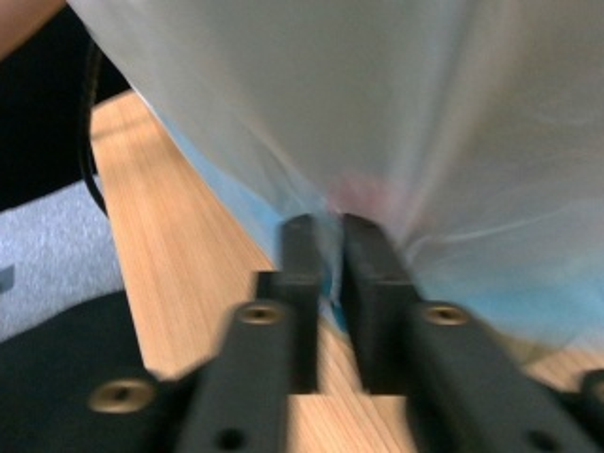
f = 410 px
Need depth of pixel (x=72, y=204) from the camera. About 149.6 cm from the camera.
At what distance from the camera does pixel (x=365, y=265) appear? Pixel (x=365, y=265) sits about 8.4 cm away.
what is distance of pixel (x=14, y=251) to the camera About 137.9 cm.
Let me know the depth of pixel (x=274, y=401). Around 5.2 cm.
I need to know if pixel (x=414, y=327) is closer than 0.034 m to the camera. no
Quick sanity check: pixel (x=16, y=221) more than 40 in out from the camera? yes
